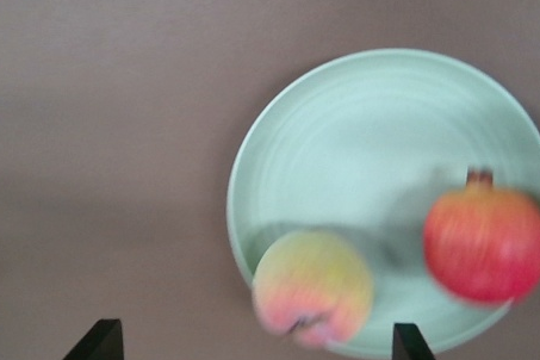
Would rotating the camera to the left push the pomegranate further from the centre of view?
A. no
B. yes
B
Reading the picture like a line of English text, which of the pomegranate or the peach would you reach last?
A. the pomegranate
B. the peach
A
